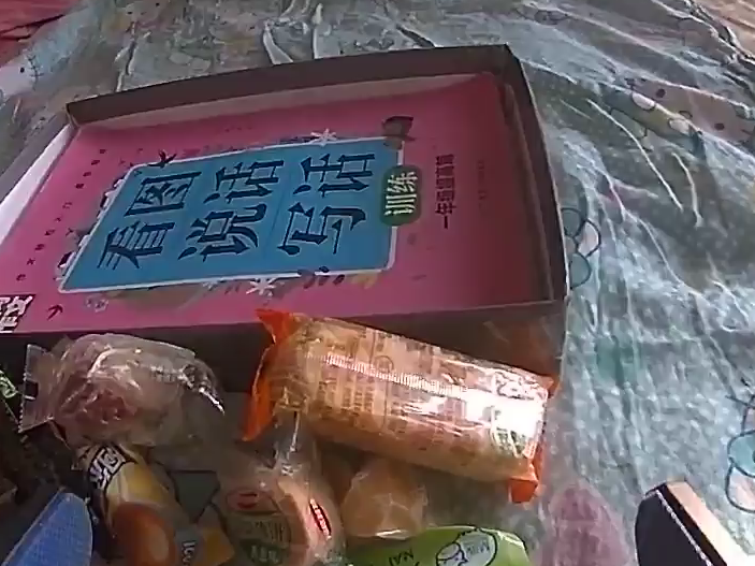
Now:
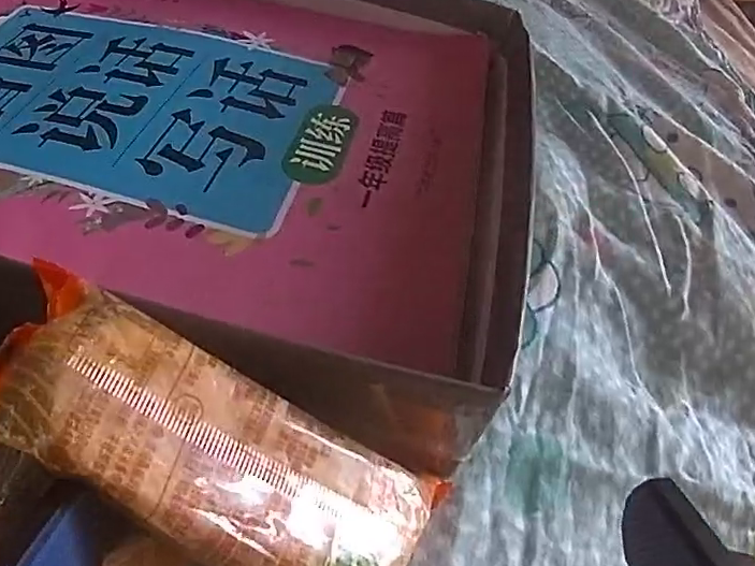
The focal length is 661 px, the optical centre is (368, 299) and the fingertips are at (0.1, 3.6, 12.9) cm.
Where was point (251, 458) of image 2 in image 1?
[429, 382]
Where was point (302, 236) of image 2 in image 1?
[412, 260]
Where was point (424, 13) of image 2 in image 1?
[438, 71]
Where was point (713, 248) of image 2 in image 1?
[708, 166]
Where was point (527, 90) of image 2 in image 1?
[531, 105]
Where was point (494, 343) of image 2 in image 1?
[556, 278]
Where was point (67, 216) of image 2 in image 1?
[247, 298]
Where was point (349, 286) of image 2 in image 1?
[454, 280]
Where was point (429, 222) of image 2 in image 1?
[494, 222]
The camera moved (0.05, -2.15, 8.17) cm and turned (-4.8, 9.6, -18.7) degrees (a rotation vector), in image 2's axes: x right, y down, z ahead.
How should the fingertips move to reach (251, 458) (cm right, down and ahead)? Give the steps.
Match in image 1: (429, 382)
Lens distortion: small
Corrected for the turn = (429, 382) rotated by (4.8, -9.6, 18.7) degrees = (299, 324)
Shift in y = 324 - 458 = -134 px
Pixels from centre = 324 - 299 = 25 px
Depth = (focal length × move down - pixels from centre × move ahead) / shift = (661 × (-2.15) - 25 × 8.17) / (-134) = (-1421.15 - 204.25) / (-134) = -1625.4 / (-134) = 12.1 cm
Right of the camera = (x - centre x) × depth / focal length = (251 - 368) × 12.1 / 661 = -2.1 cm
Down from the camera = (y - centre y) × depth / focal length = (458 - 299) × 12.1 / 661 = 2.9 cm
Offset = (right, down, depth) - fingertips = (-2.1, 2.9, 12.1) - (0.1, 3.6, 12.9) = (-2.2, -0.7, -0.8) cm
Would closing now pinch that exact spot? maybe
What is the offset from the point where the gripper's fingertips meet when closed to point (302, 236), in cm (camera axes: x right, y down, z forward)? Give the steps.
Match in image 1: (412, 260)
Lens distortion: small
Corrected for the turn = (412, 260) rotated by (4.8, -9.6, 18.7) degrees = (322, 203)
Shift in y = 203 - 236 = -33 px
Pixels from centre = 203 - 299 = -96 px
Depth = (focal length × move down - pixels from centre × move ahead) / shift = (661 × (-2.15) - (-96) × 8.17) / (-33) = (-1421.15 - (-784.32)) / (-33) = -636.83 / (-33) = 19.3 cm
Right of the camera = (x - centre x) × depth / focal length = (302 - 368) × 19.3 / 661 = -1.9 cm
Down from the camera = (y - centre y) × depth / focal length = (236 - 299) × 19.3 / 661 = -1.8 cm
Offset = (right, down, depth) - fingertips = (-1.9, -1.8, 19.3) - (0.1, 3.6, 12.9) = (-2.0, -5.4, 6.4) cm
Would closing now pinch that exact spot? no
